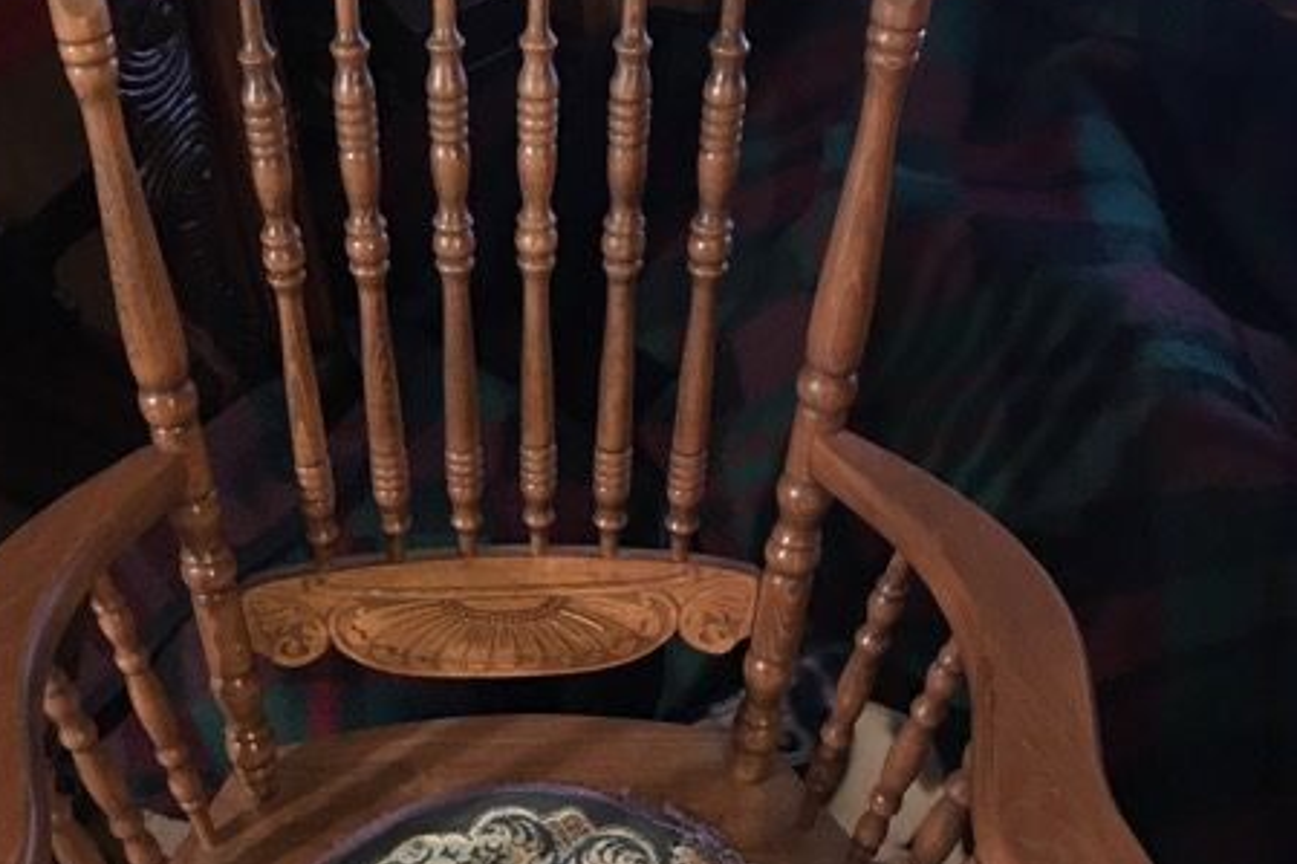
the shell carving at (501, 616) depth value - 155 cm
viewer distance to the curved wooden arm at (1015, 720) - 127 cm
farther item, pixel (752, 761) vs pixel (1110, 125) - pixel (1110, 125)
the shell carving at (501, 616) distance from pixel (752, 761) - 18 cm
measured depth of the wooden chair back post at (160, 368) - 142 cm
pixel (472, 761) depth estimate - 159 cm
